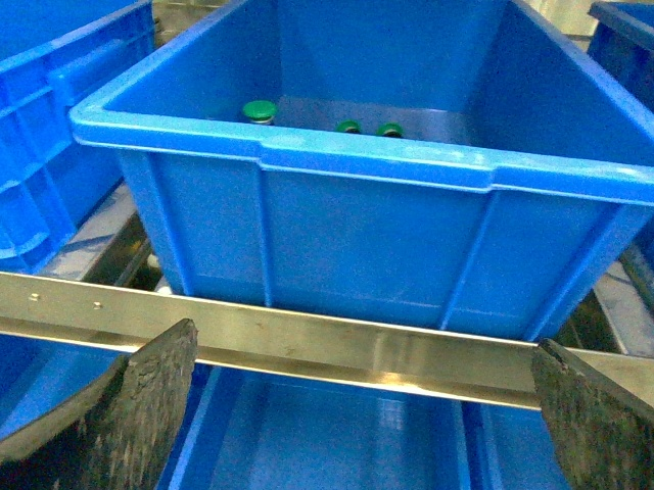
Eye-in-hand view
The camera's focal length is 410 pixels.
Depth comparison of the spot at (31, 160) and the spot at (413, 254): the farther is the spot at (31, 160).
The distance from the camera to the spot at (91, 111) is 22.4 cm.
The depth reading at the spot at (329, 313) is 31.4 cm.
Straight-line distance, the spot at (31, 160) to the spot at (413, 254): 30.4 cm.
